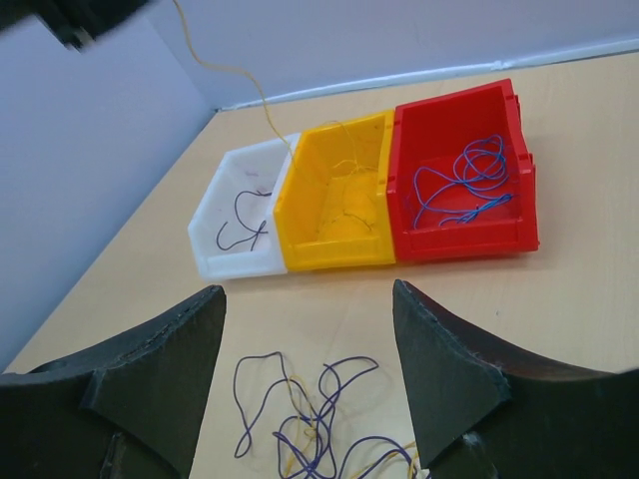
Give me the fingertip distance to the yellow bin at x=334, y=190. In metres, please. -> Distance is 0.372 m.
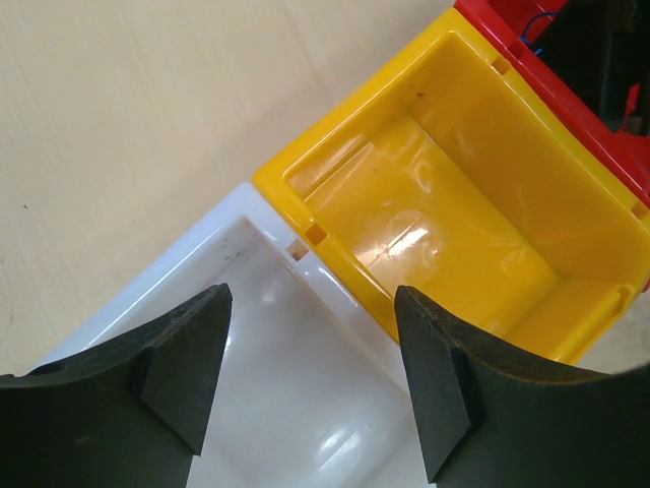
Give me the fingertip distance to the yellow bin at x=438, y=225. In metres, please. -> Distance is 0.120 m.
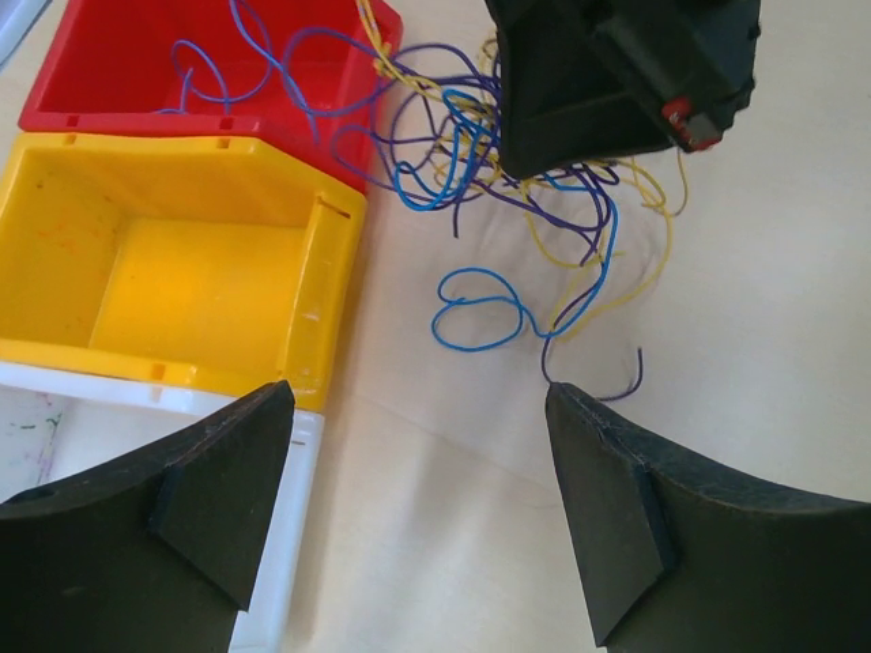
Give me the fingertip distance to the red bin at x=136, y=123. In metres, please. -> Distance is 0.223 m.
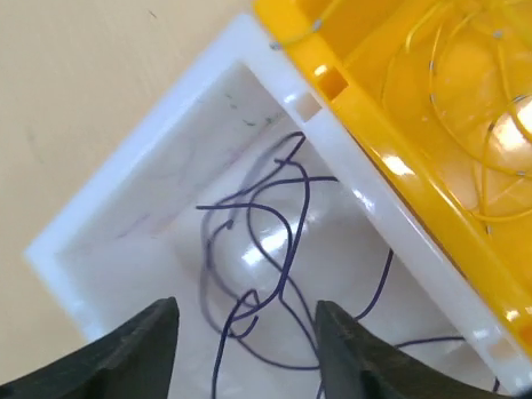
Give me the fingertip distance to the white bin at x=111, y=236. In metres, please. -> Distance is 0.082 m.
